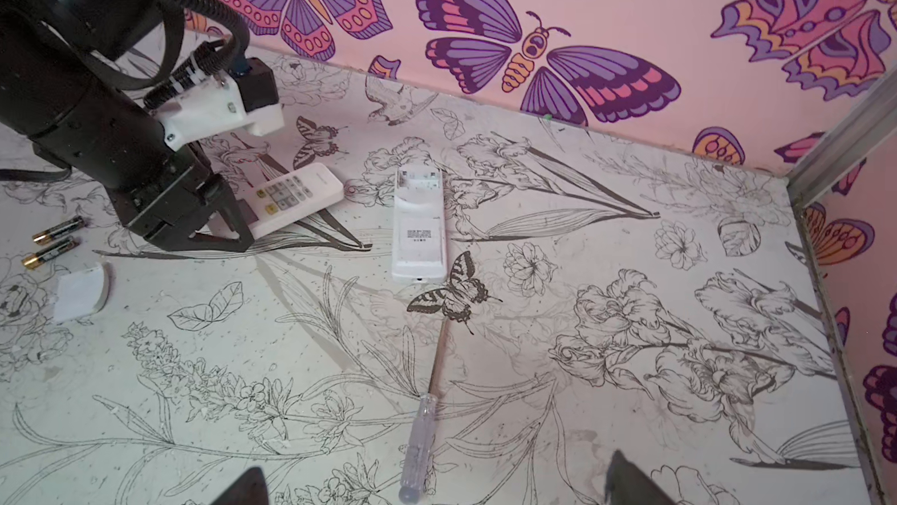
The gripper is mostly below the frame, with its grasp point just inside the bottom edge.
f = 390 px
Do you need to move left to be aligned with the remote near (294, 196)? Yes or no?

yes

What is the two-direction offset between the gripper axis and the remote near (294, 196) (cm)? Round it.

It's 15 cm to the left and 3 cm down.

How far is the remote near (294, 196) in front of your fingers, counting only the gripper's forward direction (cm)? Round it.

I'd say 33 cm.

